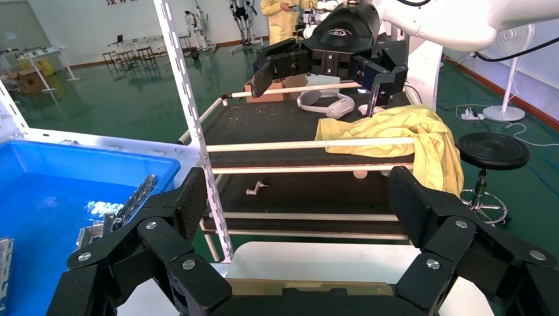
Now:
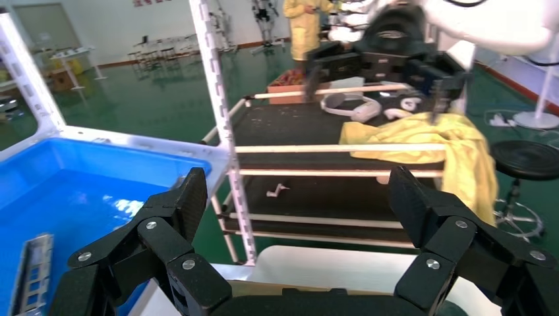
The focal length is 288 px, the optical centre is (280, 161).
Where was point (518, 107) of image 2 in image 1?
[486, 101]
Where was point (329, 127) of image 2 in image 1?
[305, 124]
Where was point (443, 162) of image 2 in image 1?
[412, 155]
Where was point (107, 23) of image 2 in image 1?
[78, 22]
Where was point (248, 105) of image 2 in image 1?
[225, 103]
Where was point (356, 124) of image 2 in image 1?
[331, 121]
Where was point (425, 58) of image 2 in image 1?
[371, 54]
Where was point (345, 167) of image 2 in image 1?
[321, 163]
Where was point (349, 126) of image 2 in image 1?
[324, 123]
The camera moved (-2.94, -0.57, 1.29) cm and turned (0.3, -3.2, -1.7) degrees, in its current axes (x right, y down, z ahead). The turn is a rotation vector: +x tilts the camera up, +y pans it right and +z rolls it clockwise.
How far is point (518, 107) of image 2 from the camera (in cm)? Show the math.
Match in image 1: (486, 101)
Lens distortion: small
Without the rotation = (486, 101) rotated by (-0.3, 3.2, 1.7) degrees = (513, 107)
Parallax in x = 513 − 518 = -5 px, too small to triangulate
Depth by eye ≈ 315.9 cm
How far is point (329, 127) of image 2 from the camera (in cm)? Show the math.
Match in image 1: (305, 124)
Lens distortion: small
Without the rotation = (305, 124) rotated by (-0.3, 3.2, 1.7) degrees = (322, 126)
Parallax in x = 322 − 329 = -7 px, too small to triangulate
Depth by eye ≈ 134.5 cm
